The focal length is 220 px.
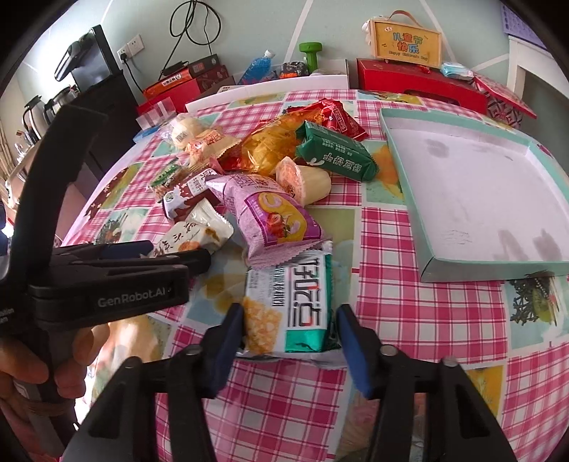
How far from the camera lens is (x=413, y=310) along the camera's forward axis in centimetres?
12.1

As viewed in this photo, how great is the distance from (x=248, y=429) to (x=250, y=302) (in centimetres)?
8.3

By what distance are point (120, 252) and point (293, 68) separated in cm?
68.3

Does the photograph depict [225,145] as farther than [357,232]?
Yes

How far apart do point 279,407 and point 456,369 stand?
99 mm

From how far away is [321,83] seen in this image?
0.351 meters

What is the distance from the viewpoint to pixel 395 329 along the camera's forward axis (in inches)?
4.63

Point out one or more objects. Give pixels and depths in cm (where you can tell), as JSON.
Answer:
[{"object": "tray", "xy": [473, 192]}, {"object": "green-and-white packet", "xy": [288, 306], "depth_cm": 11.3}, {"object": "table", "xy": [409, 320], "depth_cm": 11.8}]

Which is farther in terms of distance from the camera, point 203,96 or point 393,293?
point 203,96

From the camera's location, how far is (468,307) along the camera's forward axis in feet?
0.362

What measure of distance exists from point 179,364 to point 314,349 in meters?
0.062

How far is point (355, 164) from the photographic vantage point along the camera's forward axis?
173 mm

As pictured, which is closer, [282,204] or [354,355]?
[354,355]

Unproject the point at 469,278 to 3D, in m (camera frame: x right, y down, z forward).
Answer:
(0.126, 0.019, 0.113)

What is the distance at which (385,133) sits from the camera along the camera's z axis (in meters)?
0.213

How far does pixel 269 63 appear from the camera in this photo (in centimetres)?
50.3

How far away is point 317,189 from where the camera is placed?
171mm

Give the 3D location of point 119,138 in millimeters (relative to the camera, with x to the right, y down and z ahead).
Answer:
(-598, -399, 522)
